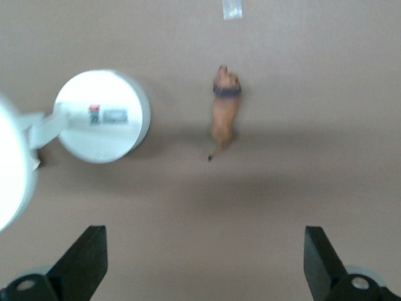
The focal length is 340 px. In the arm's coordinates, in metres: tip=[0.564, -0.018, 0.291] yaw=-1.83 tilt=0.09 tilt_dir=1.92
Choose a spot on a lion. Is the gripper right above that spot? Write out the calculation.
Lion: pixel (225, 113)
Where the gripper would land: (236, 123)
Gap right in the picture ≈ -0.012 m
Gap up in the picture ≈ 0.021 m
Picture right, in the arm's axes = (cos(yaw), sin(yaw)) = (cos(-1.83), sin(-1.83)) = (-0.256, -0.967)
Picture up, in the arm's axes = (-sin(yaw), cos(yaw)) = (0.967, -0.256)
Move = gap right × picture right + gap up × picture up = -0.012 × (-0.256, -0.967) + 0.021 × (0.967, -0.256) = (0.023, 0.006) m
Target = tip + move = (0.564, -0.018) + (0.023, 0.006) = (0.587, -0.012) m
Length of the move = √(0.023² + 0.006²) = 0.024 m
Lined up (within 0.02 m)? 0.024 ≥ 0.02, so no
